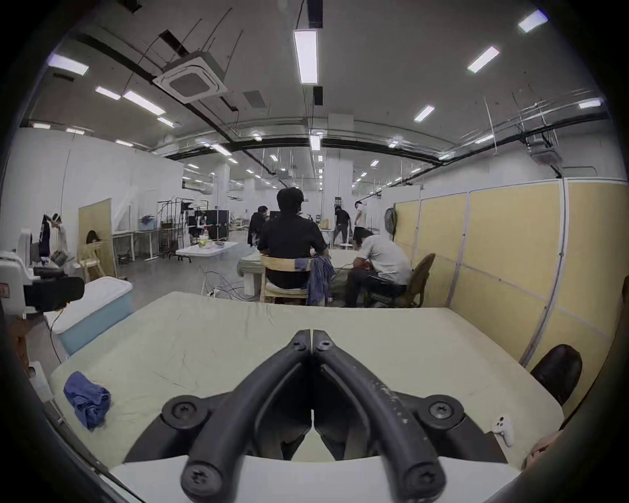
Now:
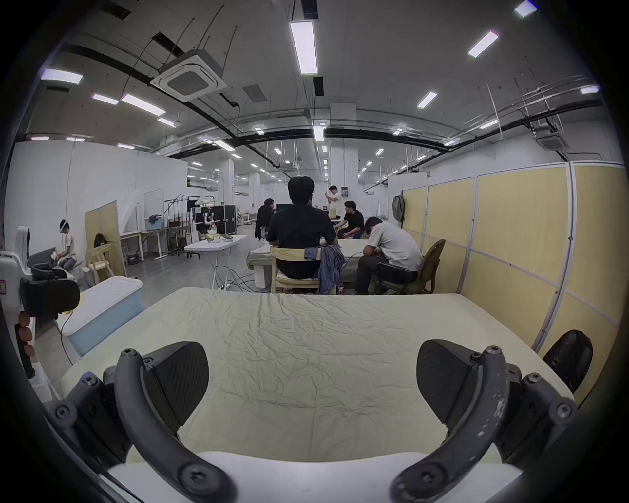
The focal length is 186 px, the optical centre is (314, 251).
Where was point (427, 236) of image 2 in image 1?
[418, 249]
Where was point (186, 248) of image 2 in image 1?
[177, 251]
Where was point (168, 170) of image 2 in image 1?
[164, 171]
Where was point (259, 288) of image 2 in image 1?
[248, 296]
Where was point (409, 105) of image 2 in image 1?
[406, 118]
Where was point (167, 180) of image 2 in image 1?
[162, 180]
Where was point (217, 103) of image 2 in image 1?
[216, 107]
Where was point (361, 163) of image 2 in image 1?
[356, 174]
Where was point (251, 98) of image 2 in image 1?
[251, 103]
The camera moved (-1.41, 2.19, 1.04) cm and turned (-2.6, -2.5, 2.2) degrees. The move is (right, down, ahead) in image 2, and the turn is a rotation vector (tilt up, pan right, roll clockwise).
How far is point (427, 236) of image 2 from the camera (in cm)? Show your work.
In image 1: (418, 249)
Lens distortion: too large to triangulate
Depth ≈ 214.2 cm
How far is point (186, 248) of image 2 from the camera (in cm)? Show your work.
In image 1: (177, 251)
Lens distortion: too large to triangulate
Depth ≈ 145.2 cm
